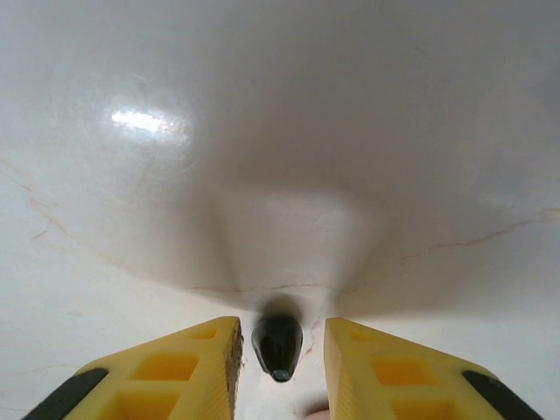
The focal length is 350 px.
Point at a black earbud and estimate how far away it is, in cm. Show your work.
Pixel: (278, 343)
Opposite edges: (267, 373), (285, 309)
Span in pixels = √((285 − 267)² + (373 − 309)²) = 66 px
True span ≈ 1.7 cm
Distance from the camera = focal length × true span ÷ span in pixels = 350 × 1.7 ÷ 66 = 9.0 cm
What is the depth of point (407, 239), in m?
0.073
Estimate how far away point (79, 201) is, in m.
0.075
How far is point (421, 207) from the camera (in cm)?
6.7
